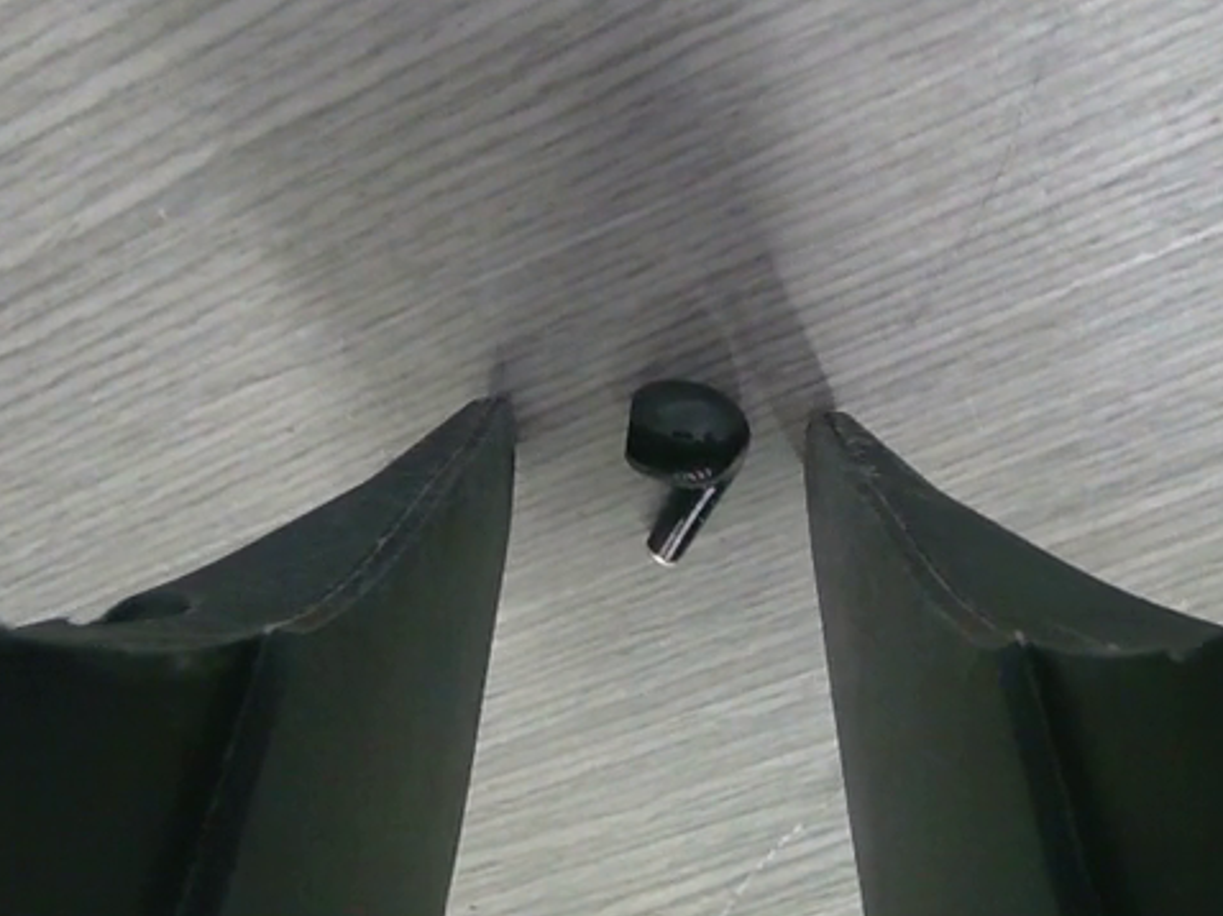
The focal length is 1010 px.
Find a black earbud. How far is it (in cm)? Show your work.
Pixel: (689, 433)
Opposite edges: (633, 468), (733, 479)
Size in pixels = √((733 − 633)² + (479 − 468)²) = 101 px
Actual size ≈ 1.5 cm
Distance = focal length × actual size ÷ size in pixels = 1010 × 1.5 ÷ 101 = 15.0 cm
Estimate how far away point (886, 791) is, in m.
0.09
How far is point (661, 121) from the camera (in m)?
0.13
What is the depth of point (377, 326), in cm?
14.5
